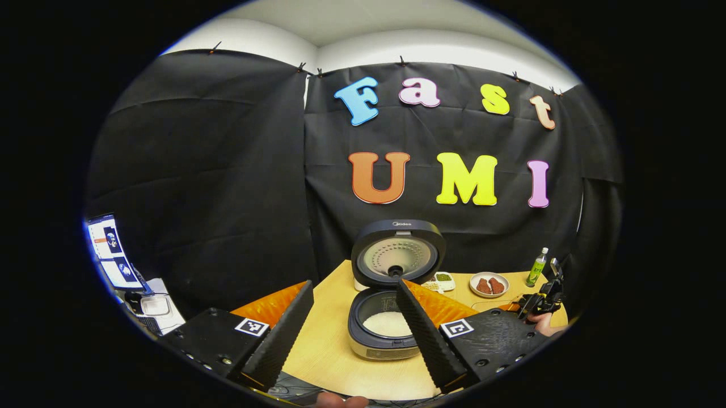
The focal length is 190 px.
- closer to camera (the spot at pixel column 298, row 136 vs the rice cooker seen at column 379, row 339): rice cooker seen at column 379, row 339
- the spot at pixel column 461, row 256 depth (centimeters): 81.0
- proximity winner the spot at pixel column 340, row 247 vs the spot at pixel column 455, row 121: spot at pixel column 455, row 121
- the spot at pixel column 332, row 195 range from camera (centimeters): 98.4
